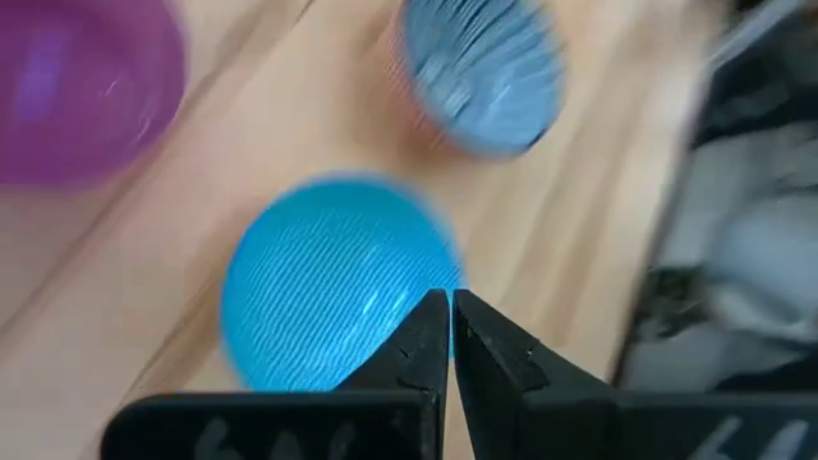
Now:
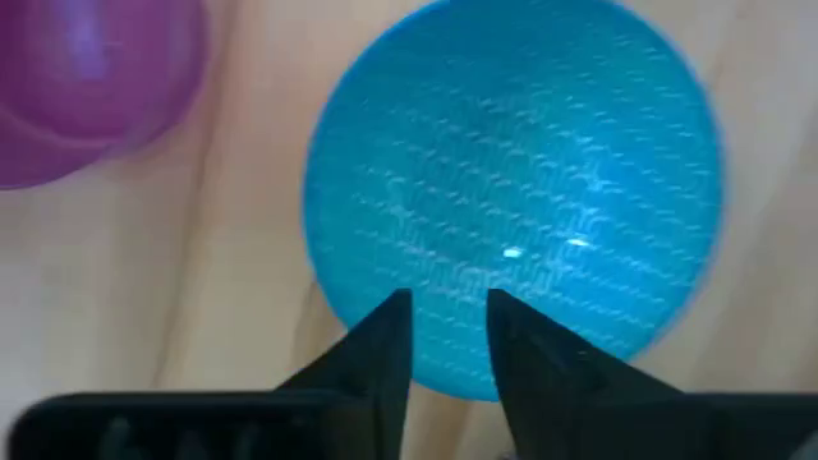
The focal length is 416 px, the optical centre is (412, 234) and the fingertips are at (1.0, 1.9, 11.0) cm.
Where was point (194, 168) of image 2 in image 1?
[89, 223]
